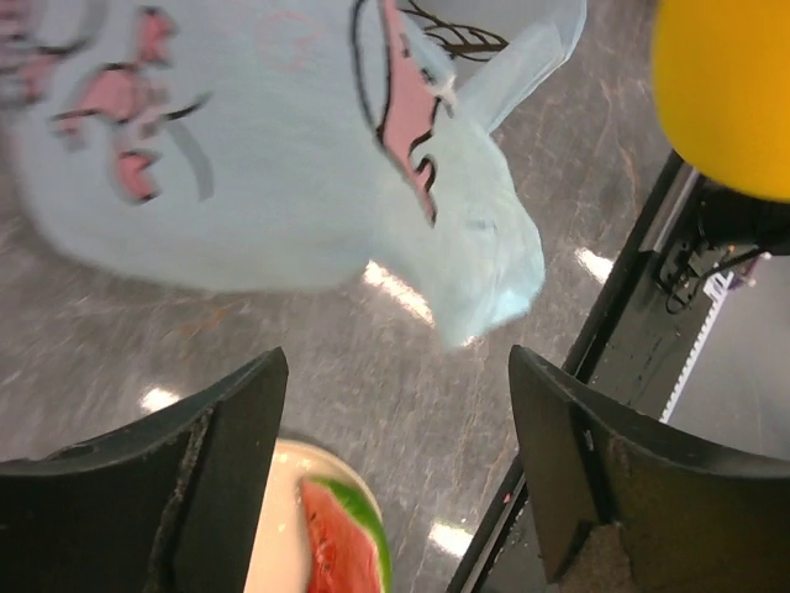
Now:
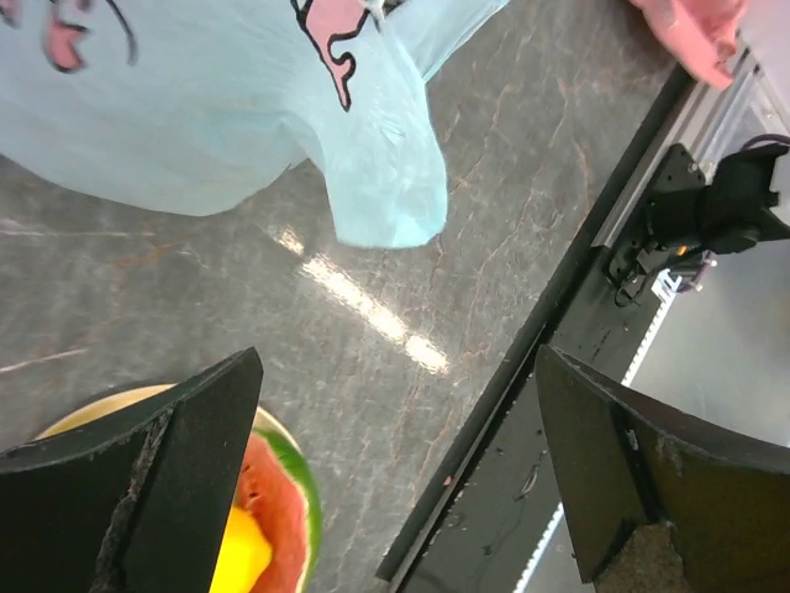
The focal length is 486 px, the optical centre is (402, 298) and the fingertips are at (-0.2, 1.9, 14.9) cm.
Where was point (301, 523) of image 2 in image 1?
[373, 565]
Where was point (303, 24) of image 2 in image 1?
[381, 142]
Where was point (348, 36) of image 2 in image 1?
[425, 137]
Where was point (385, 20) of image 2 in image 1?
[458, 101]
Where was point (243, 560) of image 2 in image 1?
out of view
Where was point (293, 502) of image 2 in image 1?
[362, 546]
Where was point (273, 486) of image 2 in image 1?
[341, 531]
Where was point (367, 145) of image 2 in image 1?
[459, 252]
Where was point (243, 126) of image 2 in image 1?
[328, 259]
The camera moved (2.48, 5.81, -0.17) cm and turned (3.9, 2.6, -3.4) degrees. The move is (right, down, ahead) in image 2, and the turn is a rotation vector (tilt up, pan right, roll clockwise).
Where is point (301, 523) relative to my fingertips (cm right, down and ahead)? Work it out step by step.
Same point in image 1: (373, 565)
Lens distortion: small
With the camera's turn undone = (373, 565) rotated by (-3.9, -2.6, 3.4) degrees = (332, 608)
Disparity in y = 608 − 523 = 85 px
Pixels from centre = 608 − 298 = 310 px
Depth = (focal length × move down − pixels from centre × move ahead) ÷ disparity = (486 × 5.81 − 310 × (-0.17)) ÷ 85 = (2823.66 − (-52.7)) ÷ 85 = 2876.36 ÷ 85 = 33.8 cm
Right of the camera ≈ -7.1 cm
Down from the camera ≈ 15.8 cm
Offset = (right, down, depth) − fingertips = (-7.1, 15.8, 33.8) − (-0.2, 1.9, 14.9) = (-6.9, 13.9, 18.9) cm
If I closed now, would that point be between the fingertips? no
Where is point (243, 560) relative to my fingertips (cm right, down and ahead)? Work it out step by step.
Same point in image 1: out of view, so can't triangulate
Estimated depth ≈ 30.1 cm
Right of the camera ≈ -10.0 cm
Down from the camera ≈ 16.4 cm
Offset = (right, down, depth) − fingertips = (-10.0, 16.4, 30.1) − (-0.2, 1.9, 14.9) = (-9.8, 14.5, 15.2) cm
If I closed now, would that point be between the fingertips? no
